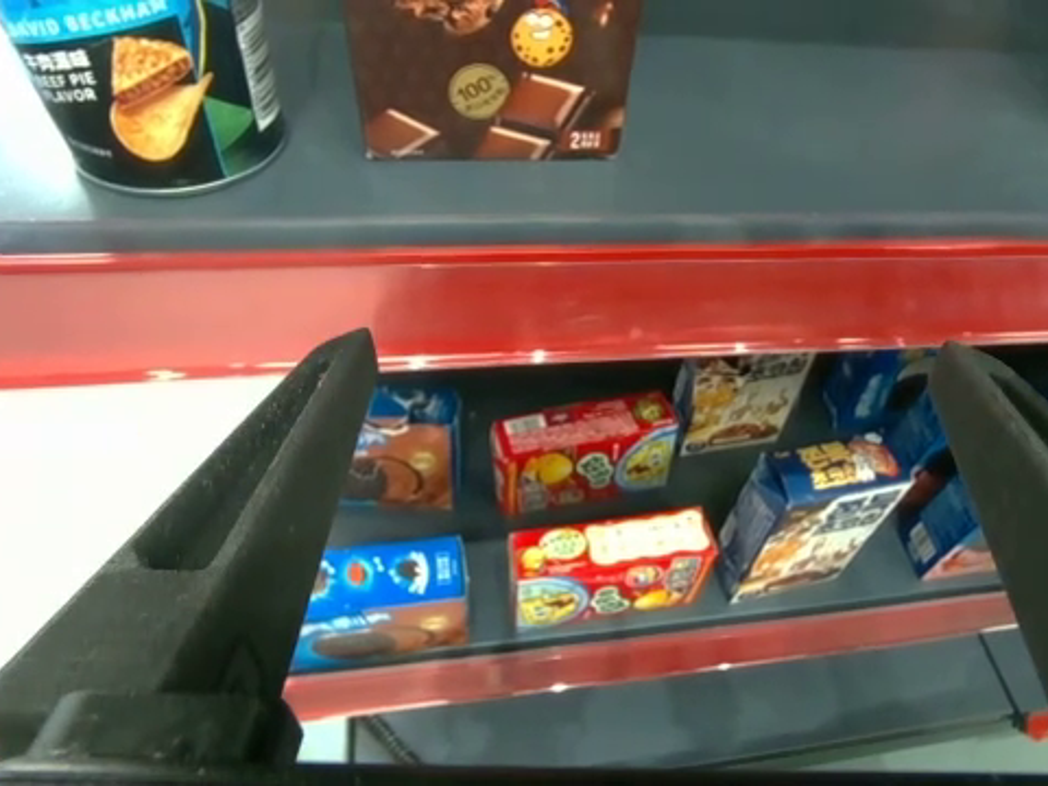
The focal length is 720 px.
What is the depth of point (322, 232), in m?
0.218
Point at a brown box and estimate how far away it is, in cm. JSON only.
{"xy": [492, 77], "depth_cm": 22.6}
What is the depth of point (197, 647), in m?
0.070
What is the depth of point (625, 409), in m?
0.596
